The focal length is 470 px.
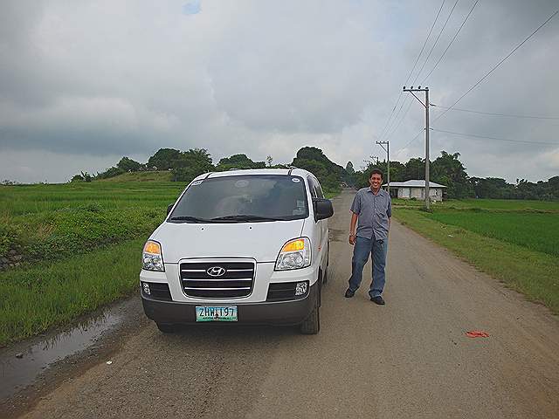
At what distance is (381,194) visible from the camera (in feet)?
22.1

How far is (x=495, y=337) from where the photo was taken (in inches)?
202

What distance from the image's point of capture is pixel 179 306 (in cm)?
457

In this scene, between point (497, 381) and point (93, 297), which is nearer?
point (497, 381)

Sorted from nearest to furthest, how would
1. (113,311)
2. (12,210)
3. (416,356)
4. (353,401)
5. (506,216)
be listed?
1. (353,401)
2. (416,356)
3. (113,311)
4. (12,210)
5. (506,216)

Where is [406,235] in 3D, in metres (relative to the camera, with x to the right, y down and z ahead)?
(4.70, 0.95, 17.34)

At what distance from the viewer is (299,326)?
5.22m

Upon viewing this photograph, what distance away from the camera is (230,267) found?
177 inches

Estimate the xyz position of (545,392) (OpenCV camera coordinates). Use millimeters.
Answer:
(2117, 1457, 3734)

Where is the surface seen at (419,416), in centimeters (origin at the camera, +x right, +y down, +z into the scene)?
(99, 147, 332)

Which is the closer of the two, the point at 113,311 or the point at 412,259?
the point at 113,311

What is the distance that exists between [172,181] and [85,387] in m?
60.3

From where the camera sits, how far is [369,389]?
375 cm

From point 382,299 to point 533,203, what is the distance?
2506 inches

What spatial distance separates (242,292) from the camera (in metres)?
4.52

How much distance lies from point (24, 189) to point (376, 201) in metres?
29.1

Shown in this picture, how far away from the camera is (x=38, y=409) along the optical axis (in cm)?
348

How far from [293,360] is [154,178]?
66.1 meters

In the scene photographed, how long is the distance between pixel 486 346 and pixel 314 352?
71.0 inches

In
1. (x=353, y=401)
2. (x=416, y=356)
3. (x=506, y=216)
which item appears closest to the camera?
(x=353, y=401)

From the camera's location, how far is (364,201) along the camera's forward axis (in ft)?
21.9

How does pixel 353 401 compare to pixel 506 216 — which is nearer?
pixel 353 401

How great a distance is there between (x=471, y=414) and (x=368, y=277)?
5157mm
